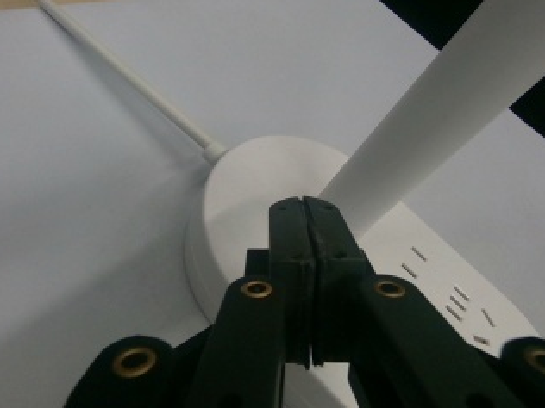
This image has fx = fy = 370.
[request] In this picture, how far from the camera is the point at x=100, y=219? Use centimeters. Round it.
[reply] 15 centimeters
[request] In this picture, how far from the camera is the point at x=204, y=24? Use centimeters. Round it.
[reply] 26 centimeters
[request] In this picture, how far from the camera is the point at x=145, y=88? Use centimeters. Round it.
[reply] 18 centimeters
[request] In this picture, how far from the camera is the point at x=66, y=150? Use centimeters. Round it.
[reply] 16 centimeters
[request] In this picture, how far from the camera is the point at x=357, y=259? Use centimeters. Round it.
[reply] 8 centimeters
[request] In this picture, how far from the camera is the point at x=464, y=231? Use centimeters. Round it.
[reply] 24 centimeters
